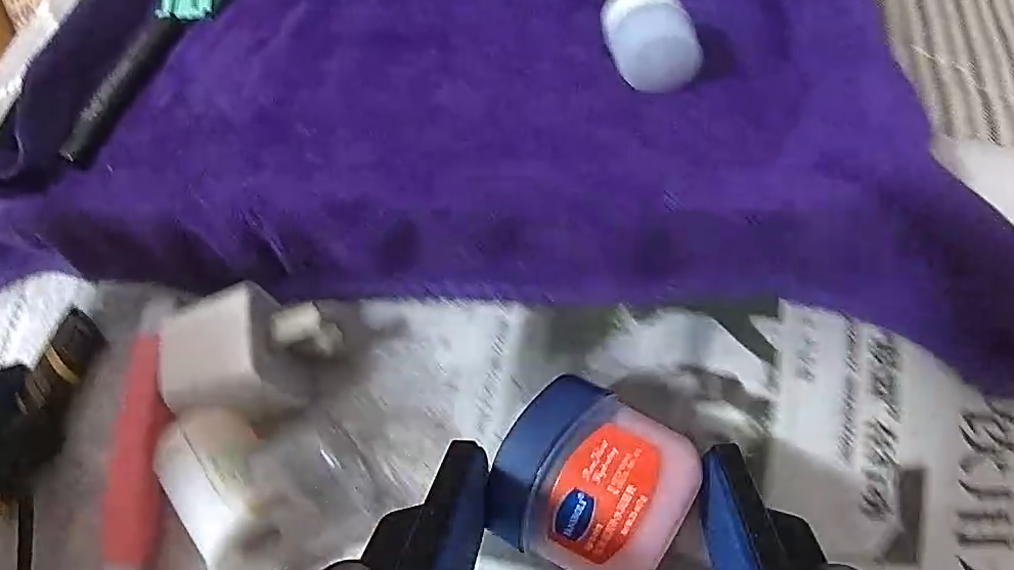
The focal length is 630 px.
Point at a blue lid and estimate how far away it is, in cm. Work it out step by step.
Position in the image: (562, 404)
Endpoints: (492, 531), (579, 377)
Size in the image = √((579 - 492)² + (531 - 377)²) = 177 px
Physical size ≈ 3.3 cm
Distance = focal length · physical size / size in the image = 630 · 3.3 / 177 = 11.7 cm
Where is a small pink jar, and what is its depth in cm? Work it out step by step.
Position in the image: (590, 487)
Endpoints: (505, 438), (676, 531)
Size in the image = √((676 - 505)² + (531 - 438)²) = 195 px
Physical size ≈ 3.5 cm
Distance = focal length · physical size / size in the image = 630 · 3.5 / 195 = 11.3 cm
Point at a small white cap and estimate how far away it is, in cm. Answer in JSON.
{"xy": [653, 44], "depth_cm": 15.4}
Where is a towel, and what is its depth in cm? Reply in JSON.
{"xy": [403, 108], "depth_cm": 17.6}
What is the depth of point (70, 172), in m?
0.192
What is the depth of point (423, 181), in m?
0.122
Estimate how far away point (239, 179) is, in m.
0.128
